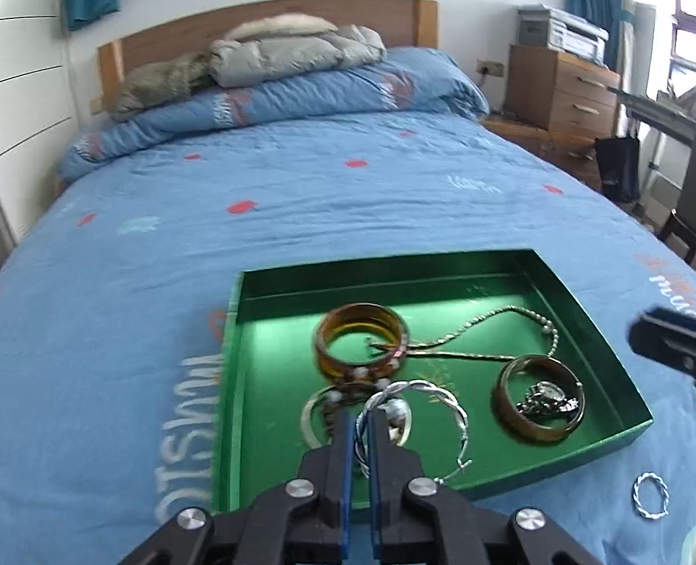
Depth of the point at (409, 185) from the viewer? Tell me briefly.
555 millimeters.
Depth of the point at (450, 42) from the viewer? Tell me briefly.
1415 millimeters.
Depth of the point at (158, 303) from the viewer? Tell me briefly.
334 millimeters.
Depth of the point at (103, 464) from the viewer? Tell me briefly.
190 millimeters.
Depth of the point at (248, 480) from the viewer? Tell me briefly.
188 millimeters.
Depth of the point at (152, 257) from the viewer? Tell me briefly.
412 millimeters.
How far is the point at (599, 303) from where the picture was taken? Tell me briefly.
The depth is 316 millimeters.
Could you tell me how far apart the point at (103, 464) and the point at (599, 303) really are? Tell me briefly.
About 495 millimeters.
